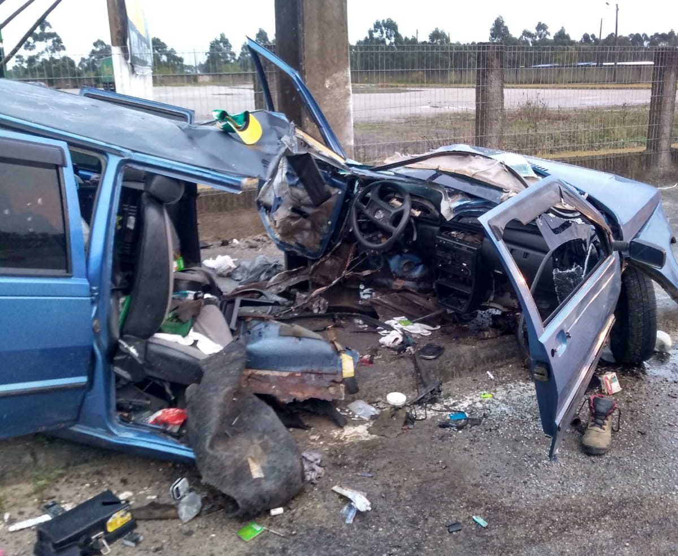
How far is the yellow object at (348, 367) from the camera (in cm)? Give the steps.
Edge pixels: (345, 352), (347, 378)
Actual size ~ 14.1 cm
Size in pixels = sqrt((347 - 345)**2 + (378 - 352)**2) = 26 px
Focal length ~ 650 px
Depth = focal length * actual size / size in pixels = 650 * 14.1 / 26 = 352.5 cm
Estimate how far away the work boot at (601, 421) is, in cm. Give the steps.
Edge pixels: (605, 395), (593, 455)
Actual size ~ 33.6 cm
Size in pixels = sqrt((605 - 593)**2 + (455 - 395)**2) = 61 px
Depth = focal length * actual size / size in pixels = 650 * 33.6 / 61 = 358.0 cm
